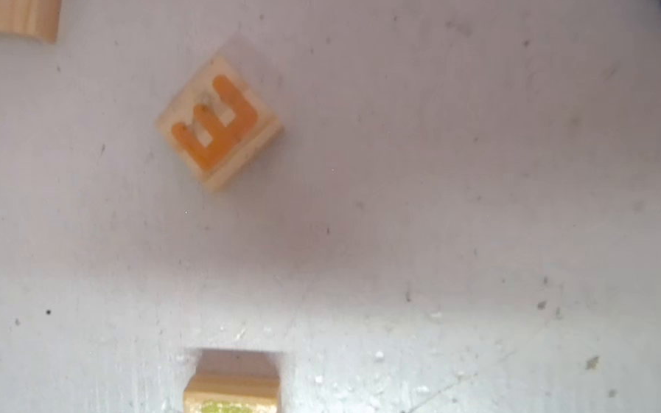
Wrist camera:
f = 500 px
[request] How far back from the lens is the surface at 248,172? Answer in m.
[reply] From where the picture was taken, the surface at 248,172 is about 0.163 meters away.
[request] Between the surface at 42,253 and the surface at 471,251, how far is it? Answer in m.
[reply] The segment joining the surface at 471,251 and the surface at 42,253 has a length of 0.146 meters.
[request] Depth to the surface at 277,363, please. Answer in m.
[reply] The surface at 277,363 appears at a camera distance of 0.168 meters.
